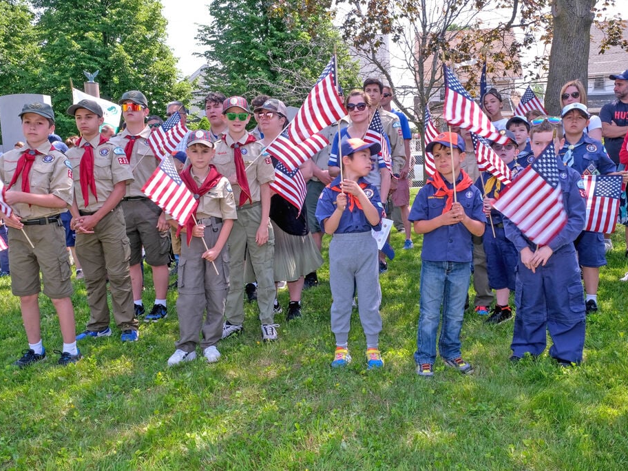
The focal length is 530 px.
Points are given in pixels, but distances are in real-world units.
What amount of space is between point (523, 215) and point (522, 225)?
8 centimetres

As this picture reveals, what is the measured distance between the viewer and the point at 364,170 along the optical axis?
4390 mm

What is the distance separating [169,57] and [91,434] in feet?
105

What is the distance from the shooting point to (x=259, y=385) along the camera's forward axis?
4404 mm

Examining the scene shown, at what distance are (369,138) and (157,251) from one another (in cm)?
289

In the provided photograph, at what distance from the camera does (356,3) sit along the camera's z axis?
1199cm

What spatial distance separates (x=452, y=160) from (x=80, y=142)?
392 cm

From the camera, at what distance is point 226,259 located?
523 centimetres

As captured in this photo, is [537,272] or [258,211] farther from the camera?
[258,211]

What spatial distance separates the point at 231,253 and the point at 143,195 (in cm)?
153

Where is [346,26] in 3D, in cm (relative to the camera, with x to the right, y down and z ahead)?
(75, -490, 1231)

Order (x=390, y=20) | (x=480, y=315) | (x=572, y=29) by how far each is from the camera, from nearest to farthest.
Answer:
(x=480, y=315) < (x=572, y=29) < (x=390, y=20)

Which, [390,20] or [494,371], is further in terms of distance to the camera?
[390,20]

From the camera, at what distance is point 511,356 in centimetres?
463

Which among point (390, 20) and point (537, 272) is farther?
point (390, 20)

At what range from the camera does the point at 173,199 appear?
4753 millimetres

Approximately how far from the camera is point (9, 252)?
16.5 feet

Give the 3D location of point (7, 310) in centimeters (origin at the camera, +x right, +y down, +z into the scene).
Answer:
(-409, 101, 703)

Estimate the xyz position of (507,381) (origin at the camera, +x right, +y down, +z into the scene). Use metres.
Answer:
(1.55, 1.17, 4.20)

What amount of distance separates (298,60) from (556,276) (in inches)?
898

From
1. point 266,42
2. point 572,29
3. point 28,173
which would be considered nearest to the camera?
point 28,173

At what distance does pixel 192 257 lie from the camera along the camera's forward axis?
4.96 meters

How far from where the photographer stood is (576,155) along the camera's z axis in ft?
18.6
